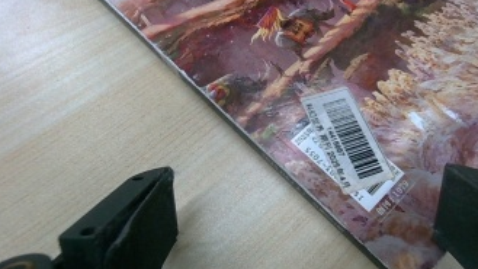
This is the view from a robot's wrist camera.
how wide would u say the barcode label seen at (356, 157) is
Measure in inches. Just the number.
0.7
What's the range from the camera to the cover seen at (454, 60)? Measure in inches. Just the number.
5.1
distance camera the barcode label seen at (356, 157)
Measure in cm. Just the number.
10.9
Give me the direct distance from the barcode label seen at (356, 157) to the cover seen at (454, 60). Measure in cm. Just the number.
6.4
